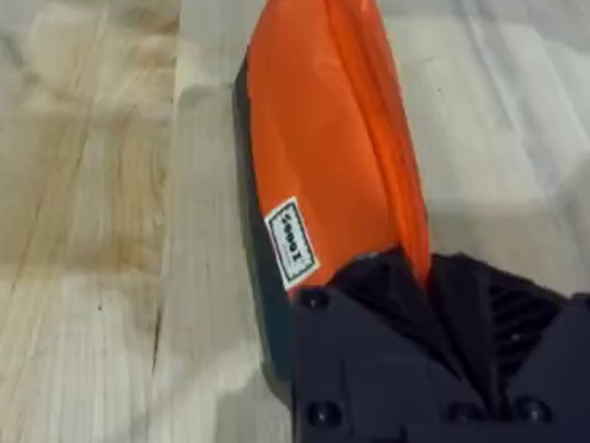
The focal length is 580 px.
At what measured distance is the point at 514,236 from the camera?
33.7 centimetres

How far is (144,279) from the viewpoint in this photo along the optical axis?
0.898 ft

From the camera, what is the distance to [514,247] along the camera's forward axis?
1.088 feet

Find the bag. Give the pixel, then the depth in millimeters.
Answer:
(331, 119), 232 millimeters

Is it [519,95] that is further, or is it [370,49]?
[519,95]

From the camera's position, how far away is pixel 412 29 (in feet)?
1.439

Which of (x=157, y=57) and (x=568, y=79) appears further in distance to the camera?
(x=568, y=79)

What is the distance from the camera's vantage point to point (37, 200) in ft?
0.942

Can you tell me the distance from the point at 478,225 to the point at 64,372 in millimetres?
233

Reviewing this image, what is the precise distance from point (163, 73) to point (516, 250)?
0.774ft

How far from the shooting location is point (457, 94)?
40.3 centimetres

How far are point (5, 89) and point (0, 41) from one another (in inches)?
1.65

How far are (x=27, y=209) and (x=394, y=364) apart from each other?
226 mm

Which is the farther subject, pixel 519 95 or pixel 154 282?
pixel 519 95

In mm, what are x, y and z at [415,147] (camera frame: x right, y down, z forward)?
(75, -46, 364)

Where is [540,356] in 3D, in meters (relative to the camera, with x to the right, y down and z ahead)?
(0.050, 0.028, 0.120)

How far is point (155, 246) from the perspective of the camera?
28.5cm

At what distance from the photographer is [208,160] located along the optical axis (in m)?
0.324
